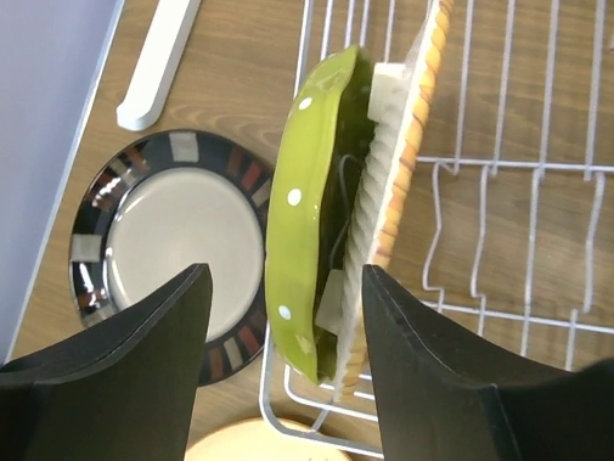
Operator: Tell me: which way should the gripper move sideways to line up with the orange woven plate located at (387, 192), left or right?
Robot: Right
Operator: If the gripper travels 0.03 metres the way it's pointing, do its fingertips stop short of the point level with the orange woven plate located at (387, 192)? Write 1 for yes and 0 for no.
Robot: 1
